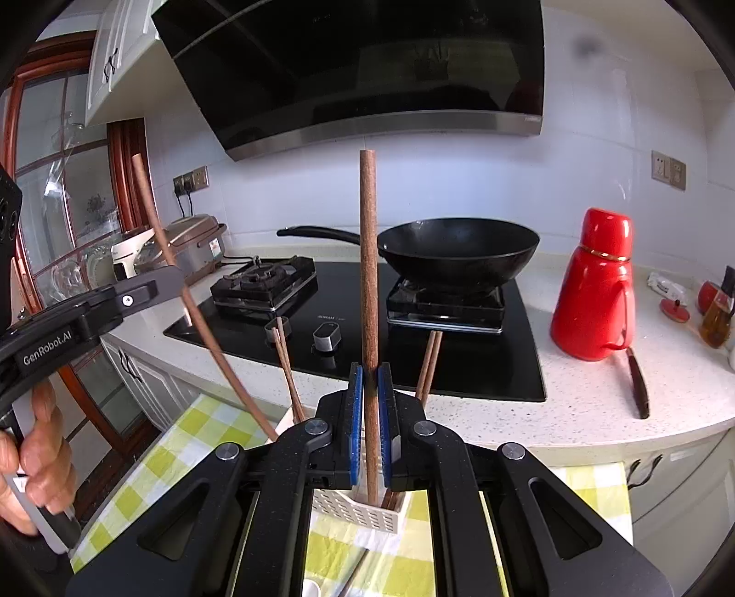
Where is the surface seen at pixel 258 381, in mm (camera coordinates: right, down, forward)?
(-176, 124, 415)

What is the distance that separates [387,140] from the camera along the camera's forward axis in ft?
2.296

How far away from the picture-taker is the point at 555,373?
0.358 m

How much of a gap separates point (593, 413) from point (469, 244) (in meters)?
0.426

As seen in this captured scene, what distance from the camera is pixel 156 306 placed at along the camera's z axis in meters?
0.724

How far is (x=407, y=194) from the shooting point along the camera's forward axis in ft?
2.498

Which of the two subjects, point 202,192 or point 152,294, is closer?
point 152,294

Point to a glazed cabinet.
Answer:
[60, 193]

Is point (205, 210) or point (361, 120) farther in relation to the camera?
point (205, 210)

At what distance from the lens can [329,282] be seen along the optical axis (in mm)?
716

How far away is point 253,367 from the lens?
449mm

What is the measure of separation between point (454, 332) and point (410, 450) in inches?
16.80

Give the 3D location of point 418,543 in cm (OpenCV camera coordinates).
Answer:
(6.0, 29.7, 25.3)

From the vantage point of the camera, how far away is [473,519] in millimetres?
45

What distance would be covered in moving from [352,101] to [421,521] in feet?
2.688

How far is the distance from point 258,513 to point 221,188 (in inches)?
45.93

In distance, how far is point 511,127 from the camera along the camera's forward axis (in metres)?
0.515

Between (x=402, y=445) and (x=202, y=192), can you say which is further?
(x=202, y=192)
